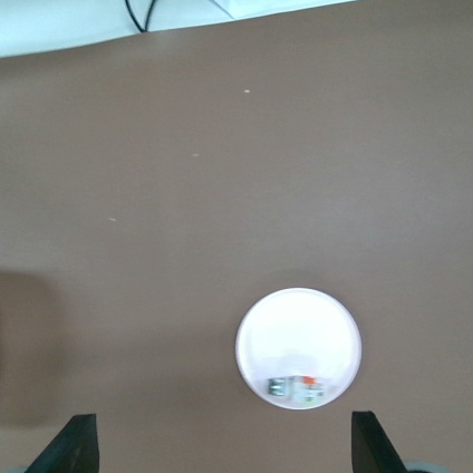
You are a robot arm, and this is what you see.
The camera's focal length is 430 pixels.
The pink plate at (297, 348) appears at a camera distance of 26.3 inches.
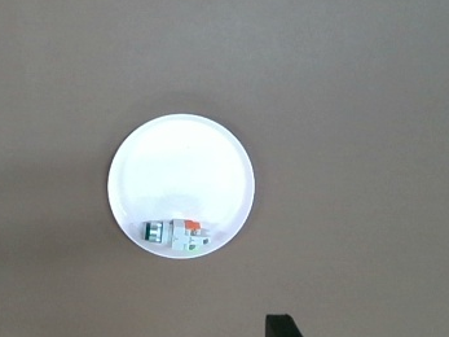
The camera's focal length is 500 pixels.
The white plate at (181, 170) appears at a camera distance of 25.3 inches.
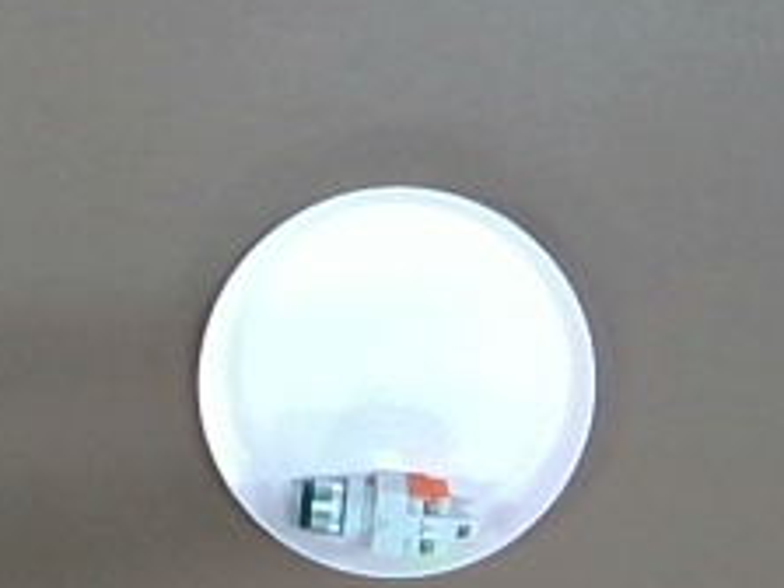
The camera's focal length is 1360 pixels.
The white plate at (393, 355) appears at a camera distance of 25.4 inches.
